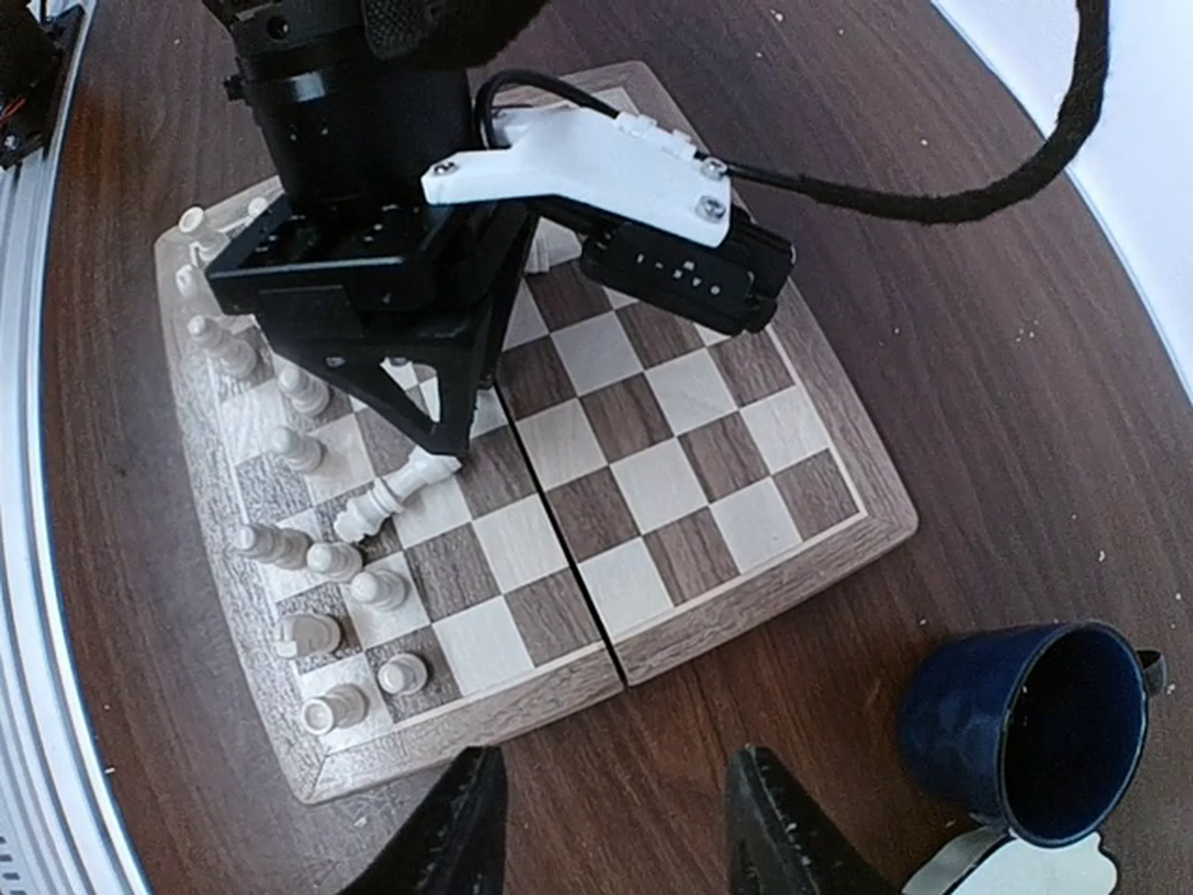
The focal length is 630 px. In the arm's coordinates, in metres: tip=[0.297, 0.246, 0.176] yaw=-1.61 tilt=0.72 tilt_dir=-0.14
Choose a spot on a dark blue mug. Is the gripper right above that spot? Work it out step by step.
Dark blue mug: pixel (1026, 718)
Going straight down, the gripper lands at: (582, 700)
Offset right in the image ≈ 0.213 m
Offset up in the image ≈ -0.034 m
Image right, in the arm's axes = (cos(yaw), sin(yaw)) = (cos(-1.61), sin(-1.61)) = (-0.039, -0.999)
Image up, in the arm's axes = (-sin(yaw), cos(yaw)) = (0.999, -0.039)
Move = offset right × image right + offset up × image up = 0.213 × (-0.039, -0.999) + (-0.034) × (0.999, -0.039) = (-0.042, -0.211) m
Target = tip + move = (0.297, 0.246) + (-0.042, -0.211) = (0.255, 0.035) m
Length of the move = √((-0.042)² + (-0.211)²) = 0.215 m
Lined up (within 0.02 m)? 0.215 ≥ 0.02, so no
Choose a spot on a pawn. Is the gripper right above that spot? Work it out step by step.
Pawn: pixel (220, 345)
Going straight down, the gripper lands at: (582, 700)
Offset right in the image ≈ -0.149 m
Offset up in the image ≈ 0.131 m
Image right, in the arm's axes = (cos(yaw), sin(yaw)) = (cos(-1.61), sin(-1.61)) = (-0.039, -0.999)
Image up, in the arm's axes = (-sin(yaw), cos(yaw)) = (0.999, -0.039)
Move = offset right × image right + offset up × image up = -0.149 × (-0.039, -0.999) + 0.131 × (0.999, -0.039) = (0.137, 0.144) m
Target = tip + move = (0.297, 0.246) + (0.137, 0.144) = (0.434, 0.390) m
Length of the move = √(0.137² + 0.144²) = 0.199 m
Lined up (within 0.02 m)? 0.199 ≥ 0.02, so no
